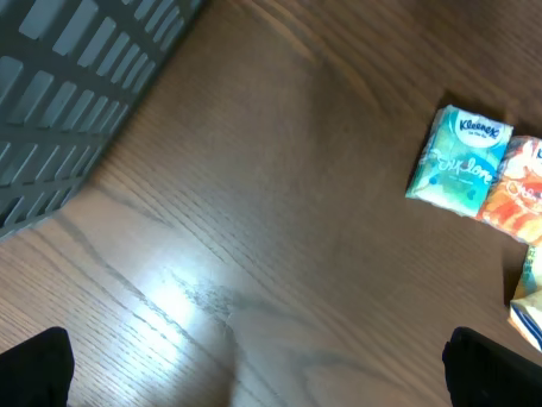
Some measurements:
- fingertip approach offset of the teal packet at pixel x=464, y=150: 8.2 inches
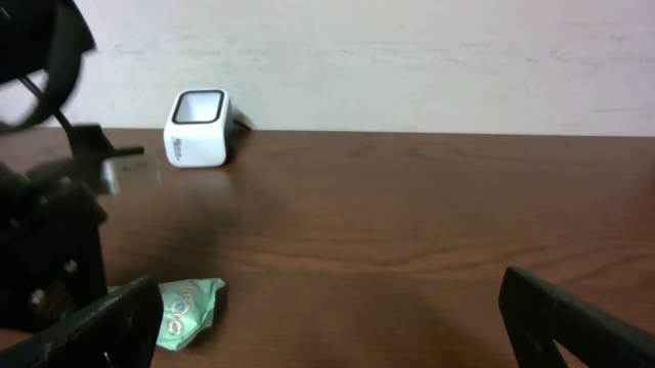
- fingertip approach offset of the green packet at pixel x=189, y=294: 4.9 inches
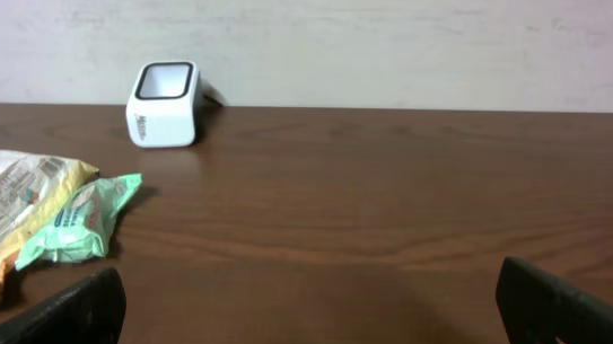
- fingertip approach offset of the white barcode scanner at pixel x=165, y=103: 15.3 inches
